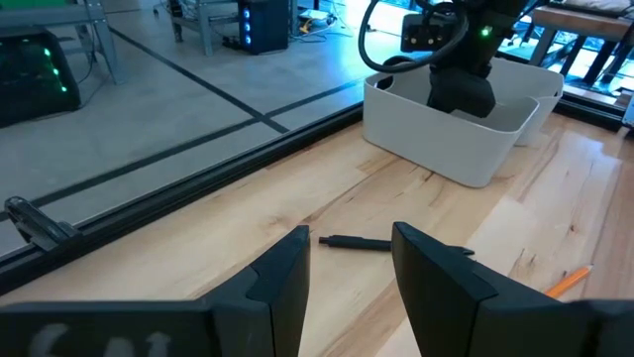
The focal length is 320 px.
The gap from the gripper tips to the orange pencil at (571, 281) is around 28 cm.
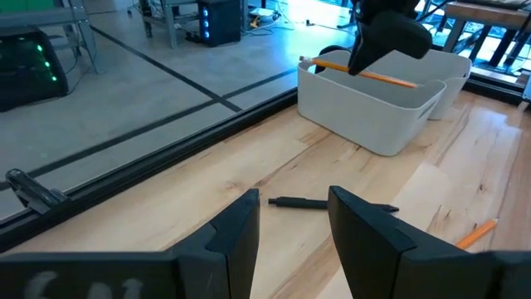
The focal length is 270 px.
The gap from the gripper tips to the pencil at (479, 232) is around 28 cm.
